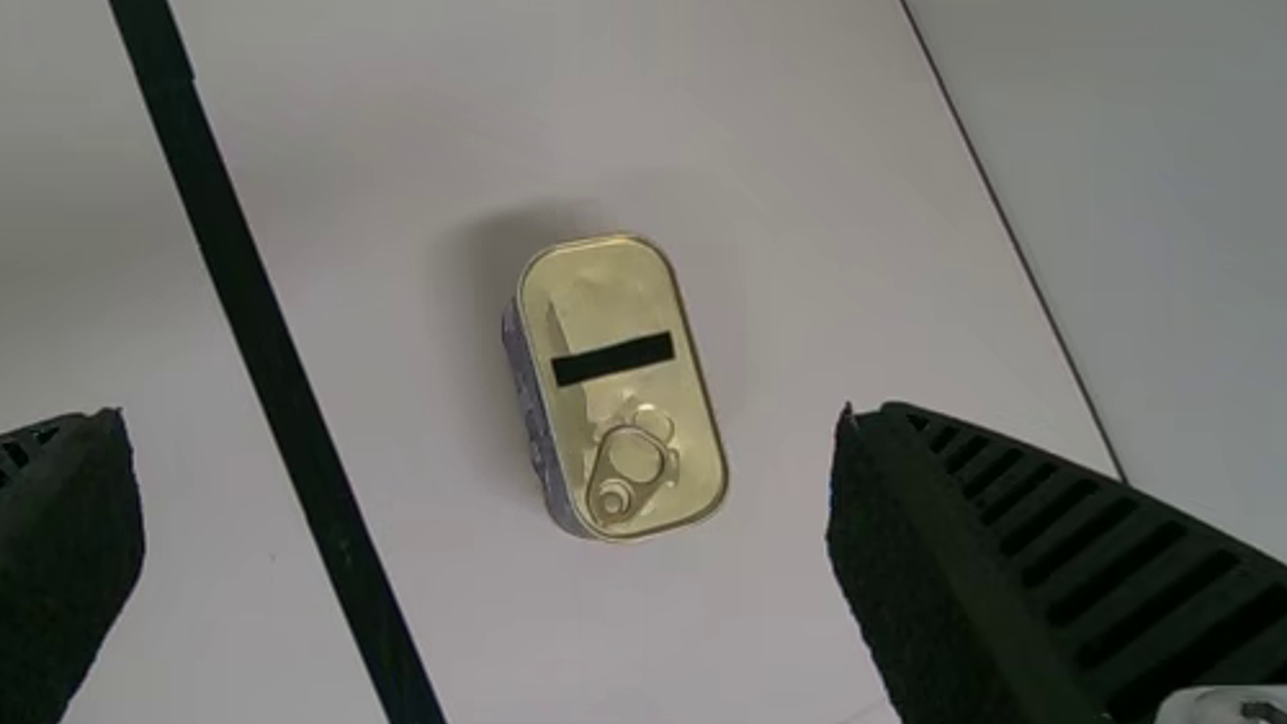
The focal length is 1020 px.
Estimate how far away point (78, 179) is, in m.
0.355
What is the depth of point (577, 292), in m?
0.340
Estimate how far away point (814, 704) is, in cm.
38.0
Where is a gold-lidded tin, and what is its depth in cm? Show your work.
Pixel: (598, 338)
Opposite edges: (571, 244), (649, 535)
Span in the image = √((649 − 571)² + (535 − 244)²) = 301 px
True span ≈ 10.0 cm
Distance = focal length × true span ÷ span in the image = 1020 × 10.0 ÷ 301 = 33.9 cm
